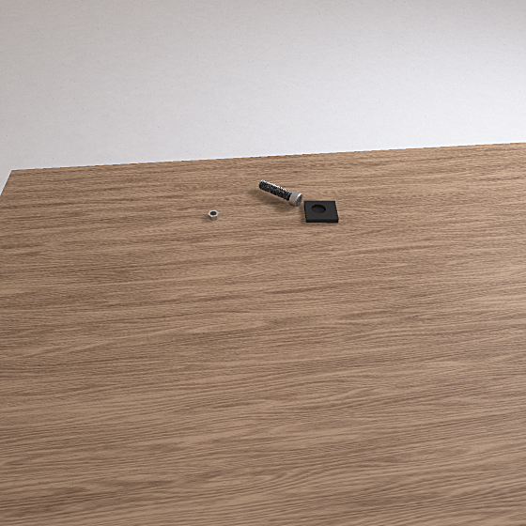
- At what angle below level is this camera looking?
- about 47°
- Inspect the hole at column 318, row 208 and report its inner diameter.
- about 1.2 inches
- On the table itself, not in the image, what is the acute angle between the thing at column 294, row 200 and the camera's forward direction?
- about 57°
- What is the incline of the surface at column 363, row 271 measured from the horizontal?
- about 0°
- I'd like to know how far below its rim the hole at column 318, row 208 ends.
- about 0.3 inches
